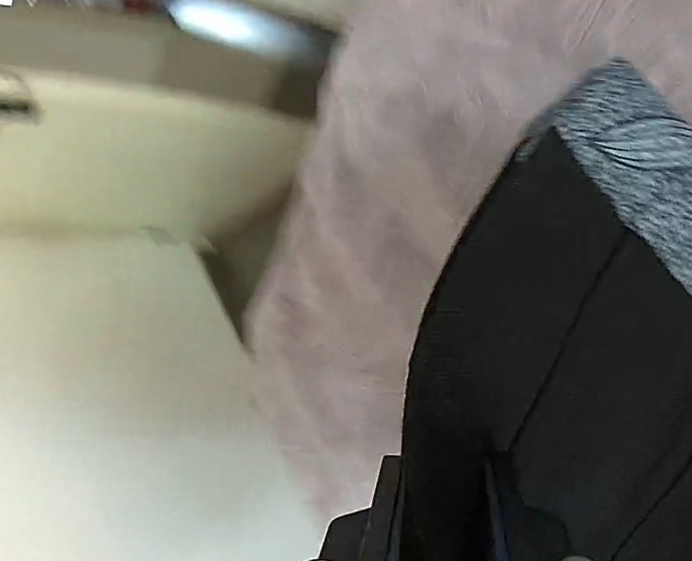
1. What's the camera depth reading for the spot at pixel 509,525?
Approximately 8.4 centimetres.
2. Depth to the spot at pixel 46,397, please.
121.7 centimetres or so.
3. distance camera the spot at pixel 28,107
Approximately 104.6 centimetres.
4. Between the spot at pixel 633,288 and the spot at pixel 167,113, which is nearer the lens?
It's the spot at pixel 633,288.
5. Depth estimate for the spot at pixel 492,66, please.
The depth is 28.5 centimetres.
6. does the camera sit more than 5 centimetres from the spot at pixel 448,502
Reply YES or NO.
YES
